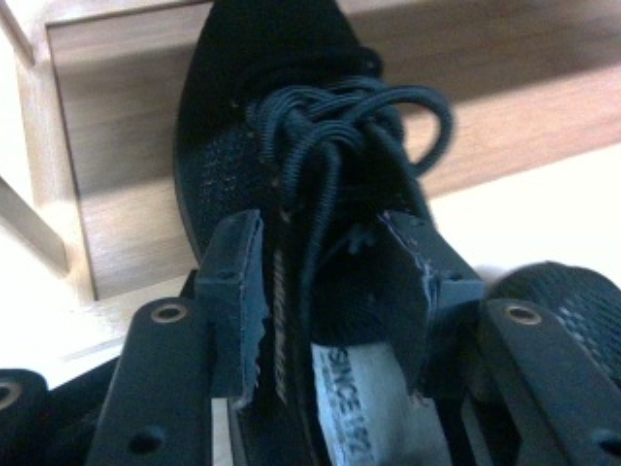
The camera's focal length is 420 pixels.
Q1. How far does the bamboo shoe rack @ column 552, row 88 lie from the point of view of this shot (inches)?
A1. 11.6 inches

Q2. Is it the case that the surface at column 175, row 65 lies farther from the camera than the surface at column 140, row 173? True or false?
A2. true

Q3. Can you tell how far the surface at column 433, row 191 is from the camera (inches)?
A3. 9.6 inches

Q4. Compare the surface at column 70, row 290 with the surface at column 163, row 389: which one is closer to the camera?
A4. the surface at column 163, row 389

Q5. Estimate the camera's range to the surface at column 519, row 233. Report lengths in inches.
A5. 9.5 inches

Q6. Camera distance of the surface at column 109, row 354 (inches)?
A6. 7.3 inches

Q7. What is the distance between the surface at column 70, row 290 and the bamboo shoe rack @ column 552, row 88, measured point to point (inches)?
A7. 12.5 inches

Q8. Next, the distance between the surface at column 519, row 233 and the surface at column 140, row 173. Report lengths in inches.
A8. 8.3 inches

